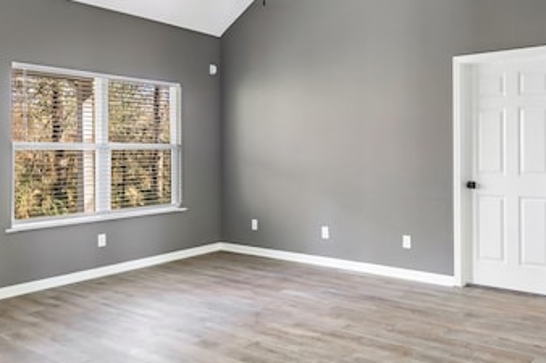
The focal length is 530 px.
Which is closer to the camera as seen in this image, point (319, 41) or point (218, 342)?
point (218, 342)

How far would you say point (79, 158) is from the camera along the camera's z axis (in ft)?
17.7

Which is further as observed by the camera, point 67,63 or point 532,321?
point 67,63

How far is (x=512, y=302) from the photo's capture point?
4.30 meters

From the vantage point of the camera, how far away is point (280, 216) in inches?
241

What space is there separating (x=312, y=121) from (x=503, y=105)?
6.69 ft

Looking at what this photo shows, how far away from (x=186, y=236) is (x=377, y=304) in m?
2.72

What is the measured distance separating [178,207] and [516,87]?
3.87 meters

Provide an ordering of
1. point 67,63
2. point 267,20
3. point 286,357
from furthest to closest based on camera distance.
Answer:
point 267,20
point 67,63
point 286,357

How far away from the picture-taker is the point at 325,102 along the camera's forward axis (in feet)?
18.5

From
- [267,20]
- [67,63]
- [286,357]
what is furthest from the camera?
[267,20]

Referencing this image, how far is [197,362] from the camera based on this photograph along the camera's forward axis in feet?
11.1

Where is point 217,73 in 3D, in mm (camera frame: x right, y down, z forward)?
(-688, -1359, 6547)

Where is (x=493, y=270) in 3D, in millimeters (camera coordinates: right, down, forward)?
(1984, 790, 4717)

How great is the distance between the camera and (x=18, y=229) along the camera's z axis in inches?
193

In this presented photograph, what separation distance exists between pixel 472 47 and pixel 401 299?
2.28 metres

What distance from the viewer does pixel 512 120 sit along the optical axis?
4.46 meters

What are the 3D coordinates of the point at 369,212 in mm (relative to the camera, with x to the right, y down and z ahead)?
(983, 302, 5365)

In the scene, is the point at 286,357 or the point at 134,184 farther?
the point at 134,184

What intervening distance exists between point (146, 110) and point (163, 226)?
1315mm

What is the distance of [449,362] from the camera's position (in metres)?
3.22

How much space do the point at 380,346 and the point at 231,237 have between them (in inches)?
133

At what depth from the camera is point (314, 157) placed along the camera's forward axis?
19.0ft
